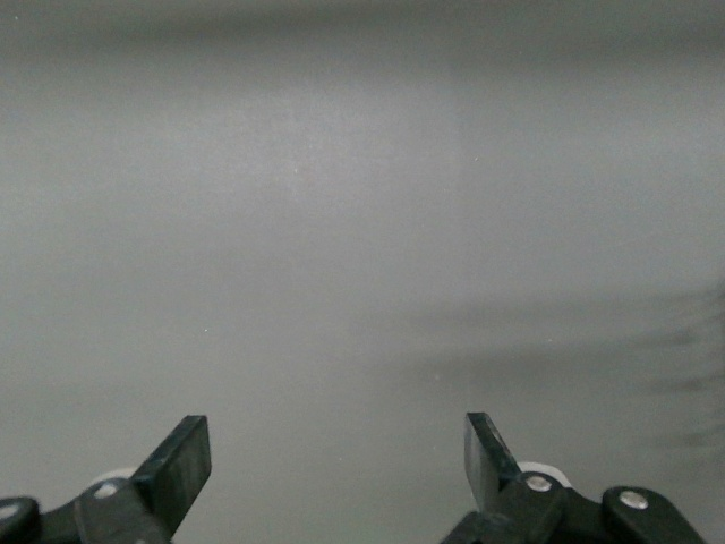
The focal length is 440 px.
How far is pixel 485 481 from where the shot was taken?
0.125m

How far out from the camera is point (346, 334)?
59.7 centimetres

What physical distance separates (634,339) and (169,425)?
25.82 inches

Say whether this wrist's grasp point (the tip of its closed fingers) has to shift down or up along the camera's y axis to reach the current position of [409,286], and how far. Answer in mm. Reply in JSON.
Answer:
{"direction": "up", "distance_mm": 50}

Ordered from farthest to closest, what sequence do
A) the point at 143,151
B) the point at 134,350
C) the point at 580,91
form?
the point at 134,350 → the point at 143,151 → the point at 580,91

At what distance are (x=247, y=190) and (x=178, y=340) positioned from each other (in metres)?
0.232

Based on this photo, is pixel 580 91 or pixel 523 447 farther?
pixel 523 447

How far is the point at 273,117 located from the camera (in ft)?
1.838

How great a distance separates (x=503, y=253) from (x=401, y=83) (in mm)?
250

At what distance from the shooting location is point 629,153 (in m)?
0.540

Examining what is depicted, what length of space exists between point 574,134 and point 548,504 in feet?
1.784

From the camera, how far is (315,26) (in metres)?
0.540

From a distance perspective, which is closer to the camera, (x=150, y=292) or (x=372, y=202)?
(x=372, y=202)

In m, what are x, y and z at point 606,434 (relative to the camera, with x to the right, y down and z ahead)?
(0.329, 0.216, 0.595)

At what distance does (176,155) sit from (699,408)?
773 millimetres

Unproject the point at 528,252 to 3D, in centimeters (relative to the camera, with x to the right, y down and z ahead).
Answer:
(21.0, -3.2, 56.6)

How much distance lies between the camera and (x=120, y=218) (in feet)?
1.944

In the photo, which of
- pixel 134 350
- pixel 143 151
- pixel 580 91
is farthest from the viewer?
pixel 134 350

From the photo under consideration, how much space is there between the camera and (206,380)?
62.0 cm

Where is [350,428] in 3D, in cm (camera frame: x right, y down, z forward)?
(-2.2, 21.4, 61.6)

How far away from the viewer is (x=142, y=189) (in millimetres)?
585

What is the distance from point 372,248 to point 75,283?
0.420m

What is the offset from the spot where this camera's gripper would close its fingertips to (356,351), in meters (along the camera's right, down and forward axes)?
(-0.003, 0.040, 0.436)

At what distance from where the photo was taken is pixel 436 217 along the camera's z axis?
0.566m

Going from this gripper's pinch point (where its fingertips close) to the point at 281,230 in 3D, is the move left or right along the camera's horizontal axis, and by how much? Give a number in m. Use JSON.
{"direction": "left", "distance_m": 0.101}

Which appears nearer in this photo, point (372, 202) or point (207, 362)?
point (372, 202)

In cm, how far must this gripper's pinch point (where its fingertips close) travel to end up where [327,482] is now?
52.4
